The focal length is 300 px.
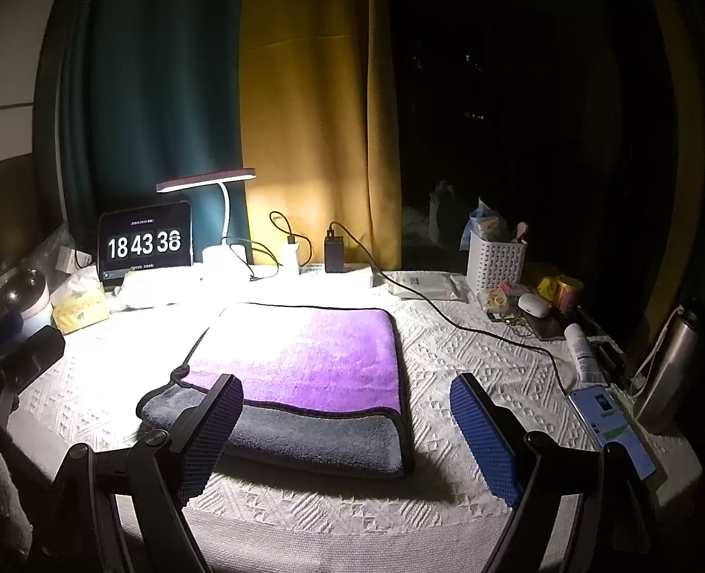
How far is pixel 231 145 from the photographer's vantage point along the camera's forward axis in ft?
1.848

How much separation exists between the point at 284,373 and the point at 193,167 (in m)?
0.491

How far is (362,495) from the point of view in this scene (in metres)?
0.225

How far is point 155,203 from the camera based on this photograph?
603 mm

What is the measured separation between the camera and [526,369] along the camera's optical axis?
369mm

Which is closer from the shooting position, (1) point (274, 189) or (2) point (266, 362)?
(2) point (266, 362)

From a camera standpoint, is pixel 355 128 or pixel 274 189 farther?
pixel 274 189

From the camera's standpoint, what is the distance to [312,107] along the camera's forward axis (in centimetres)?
49.2

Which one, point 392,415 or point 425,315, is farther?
point 425,315

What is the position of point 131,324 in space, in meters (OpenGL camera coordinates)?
(-0.402, -0.067, -0.443)

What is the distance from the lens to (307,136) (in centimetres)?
52.8

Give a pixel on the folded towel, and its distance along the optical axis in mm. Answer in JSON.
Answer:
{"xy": [296, 364], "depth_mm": 386}

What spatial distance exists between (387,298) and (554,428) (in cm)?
37.5

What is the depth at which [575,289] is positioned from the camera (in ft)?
1.455

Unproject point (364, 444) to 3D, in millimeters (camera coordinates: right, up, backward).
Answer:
(12, -148, -258)

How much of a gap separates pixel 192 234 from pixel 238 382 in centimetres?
61.5

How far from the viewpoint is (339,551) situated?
0.567ft

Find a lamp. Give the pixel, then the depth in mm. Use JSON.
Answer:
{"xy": [223, 260], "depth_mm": 586}

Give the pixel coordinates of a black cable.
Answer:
[473, 330]

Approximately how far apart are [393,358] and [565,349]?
0.948ft

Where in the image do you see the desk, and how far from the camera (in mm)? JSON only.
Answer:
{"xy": [351, 512], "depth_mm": 208}
